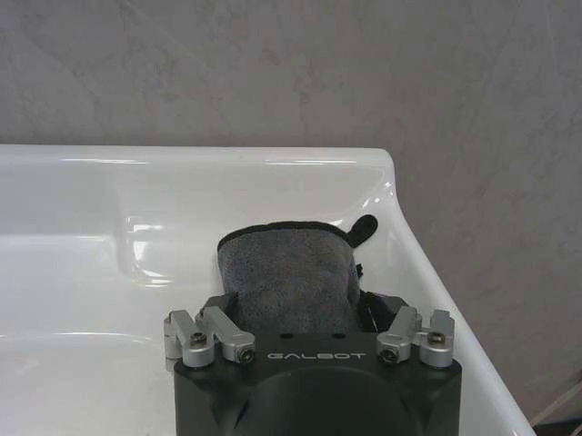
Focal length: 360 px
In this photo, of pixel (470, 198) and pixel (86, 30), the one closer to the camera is pixel (86, 30).
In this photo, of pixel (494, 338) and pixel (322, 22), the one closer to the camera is pixel (322, 22).
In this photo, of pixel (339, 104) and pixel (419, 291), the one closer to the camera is pixel (419, 291).
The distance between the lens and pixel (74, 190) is 10.4 inches.
